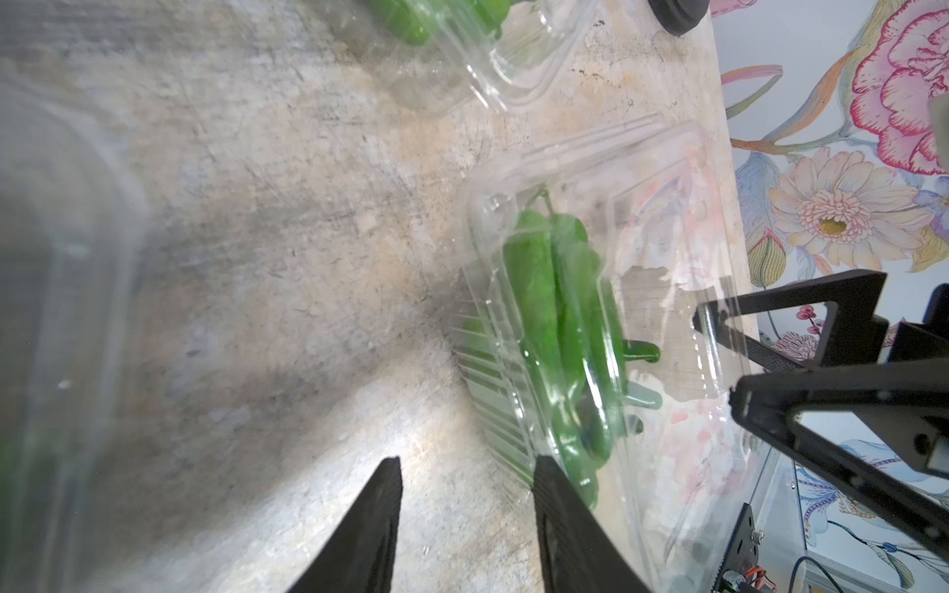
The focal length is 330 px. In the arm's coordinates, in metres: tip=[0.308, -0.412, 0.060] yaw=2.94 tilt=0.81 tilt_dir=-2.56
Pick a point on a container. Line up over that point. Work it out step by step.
Container: pixel (426, 70)
Where the gripper would land: (400, 432)
Error right in the picture ~ 0.007 m
Error up in the picture ~ 0.140 m
Picture right, in the arm's axes = (cos(yaw), sin(yaw)) = (cos(2.94), sin(2.94)) = (-0.980, 0.200)
Picture up, in the arm's axes = (-sin(yaw), cos(yaw)) = (-0.200, -0.980)
Move = error right * picture right + error up * picture up = 0.007 * (-0.980, 0.200) + 0.140 * (-0.200, -0.980) = (-0.035, -0.136) m
Target = tip + move = (0.308, -0.412) + (-0.035, -0.136) = (0.273, -0.548) m
Distance to move = sqrt((-0.035)**2 + (-0.136)**2) = 0.140 m
Lined up before moving (within 0.02 m)? 0.140 >= 0.02, so no
